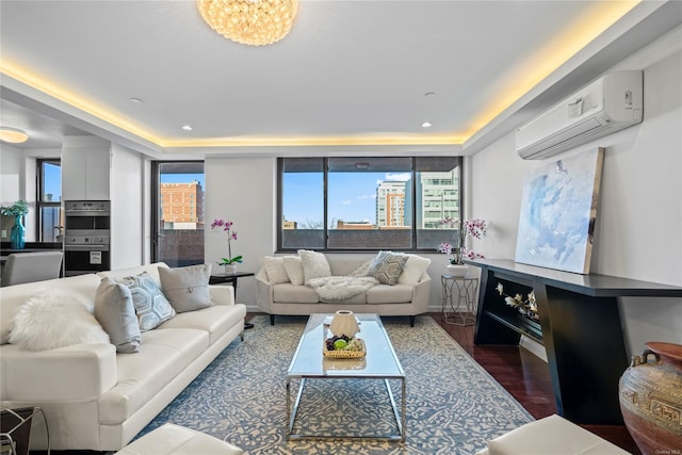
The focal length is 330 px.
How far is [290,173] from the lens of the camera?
5.51 m

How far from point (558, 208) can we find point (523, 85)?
4.10 feet

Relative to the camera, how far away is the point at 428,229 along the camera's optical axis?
17.7 feet

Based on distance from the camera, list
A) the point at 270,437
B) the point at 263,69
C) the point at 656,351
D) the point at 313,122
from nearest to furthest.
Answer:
1. the point at 656,351
2. the point at 270,437
3. the point at 263,69
4. the point at 313,122

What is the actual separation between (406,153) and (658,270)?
3.41m

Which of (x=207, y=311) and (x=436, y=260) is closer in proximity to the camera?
(x=207, y=311)

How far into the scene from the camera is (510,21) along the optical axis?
2148mm

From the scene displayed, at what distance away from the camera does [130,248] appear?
5.11 m

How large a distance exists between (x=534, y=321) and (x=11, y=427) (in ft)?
12.1

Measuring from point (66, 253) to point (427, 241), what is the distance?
541 cm

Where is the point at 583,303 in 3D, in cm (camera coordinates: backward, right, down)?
(-223, 165, 52)

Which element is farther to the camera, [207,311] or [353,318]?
[207,311]

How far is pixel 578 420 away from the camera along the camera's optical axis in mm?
2119

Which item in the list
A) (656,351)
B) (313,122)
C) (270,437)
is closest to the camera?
(656,351)

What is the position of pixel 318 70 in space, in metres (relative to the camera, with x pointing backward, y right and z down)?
(-2.79, -0.20, -1.34)

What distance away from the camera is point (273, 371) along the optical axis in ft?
9.36

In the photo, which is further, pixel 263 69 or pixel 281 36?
pixel 263 69

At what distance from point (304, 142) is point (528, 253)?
3.34 metres

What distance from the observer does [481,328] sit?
11.6 ft

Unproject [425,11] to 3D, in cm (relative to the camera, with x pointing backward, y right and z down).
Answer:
(-204, 53, -135)

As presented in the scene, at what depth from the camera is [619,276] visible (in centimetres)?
227

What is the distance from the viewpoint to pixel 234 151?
197 inches

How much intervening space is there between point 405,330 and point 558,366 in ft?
6.53
